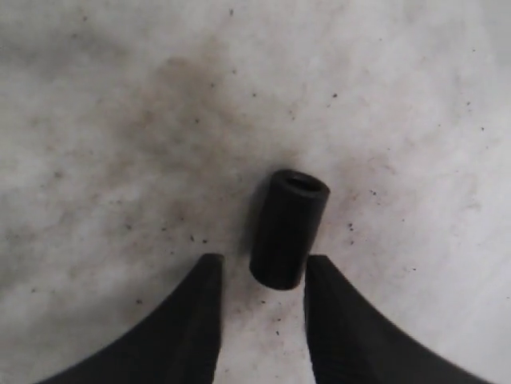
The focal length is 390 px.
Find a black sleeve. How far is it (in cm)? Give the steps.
Location: (290, 228)
Opposite edges: (266, 286), (303, 173)
Size in the image = √((303 - 266)² + (286 - 173)²) = 119 px
Physical size ≈ 3.7 cm
Depth = focal length × physical size / size in the image = 390 × 3.7 / 119 = 12.1 cm
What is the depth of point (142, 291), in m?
0.117
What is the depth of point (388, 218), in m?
0.161
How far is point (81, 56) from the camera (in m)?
0.083
